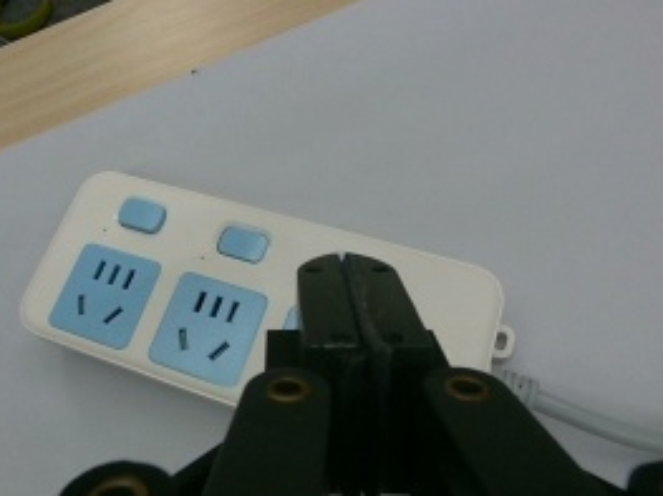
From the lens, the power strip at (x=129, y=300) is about 19.1 cm away.
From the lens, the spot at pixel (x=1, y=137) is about 29.0 cm away.
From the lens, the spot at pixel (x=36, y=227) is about 24.1 cm away.
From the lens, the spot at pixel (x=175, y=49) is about 30.7 cm away.
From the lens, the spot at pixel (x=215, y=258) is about 19.5 cm away.
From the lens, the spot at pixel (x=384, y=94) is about 25.7 cm away.
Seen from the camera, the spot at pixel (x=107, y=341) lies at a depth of 18.5 cm.
